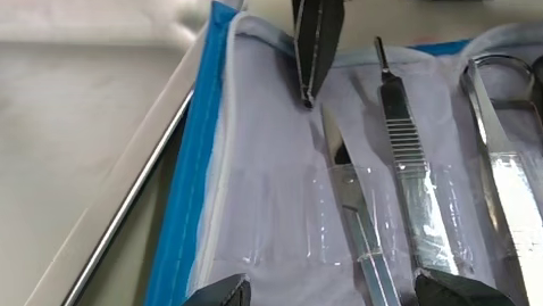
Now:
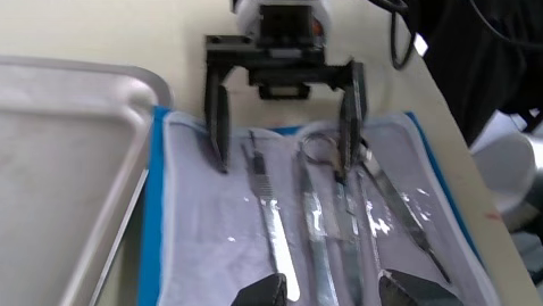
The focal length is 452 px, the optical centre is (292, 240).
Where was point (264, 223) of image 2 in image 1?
[403, 216]
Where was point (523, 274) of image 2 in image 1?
out of view
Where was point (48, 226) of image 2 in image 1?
[34, 210]
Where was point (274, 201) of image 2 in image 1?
[426, 172]
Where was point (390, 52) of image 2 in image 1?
out of view
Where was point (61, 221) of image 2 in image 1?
[55, 201]
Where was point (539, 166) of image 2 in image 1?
out of view
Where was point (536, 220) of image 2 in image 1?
out of view
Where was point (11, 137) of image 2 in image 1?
[19, 79]
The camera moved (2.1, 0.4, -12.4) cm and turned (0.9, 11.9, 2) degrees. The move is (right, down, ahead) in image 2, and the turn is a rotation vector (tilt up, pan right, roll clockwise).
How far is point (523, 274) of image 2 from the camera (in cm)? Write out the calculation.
Same point in image 1: out of view, so can't triangulate
Estimated depth ≈ 24.0 cm
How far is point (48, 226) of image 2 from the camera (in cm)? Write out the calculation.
Same point in image 1: (34, 210)
Lens distortion: small
With the camera's turn undone = (34, 210) rotated by (-0.9, -11.9, -2) degrees = (-110, 225)
Disparity in x = -110 - 48 = -158 px
Pixels from centre = -110 - 292 = -402 px
Depth = (focal length * move right - pixels from centre * move ahead) / disparity = (452 * 2.1 - (-402) * (-12.4)) / (-158) = (949.2 - 4984.8) / (-158) = -4035.6 / (-158) = 25.5 cm
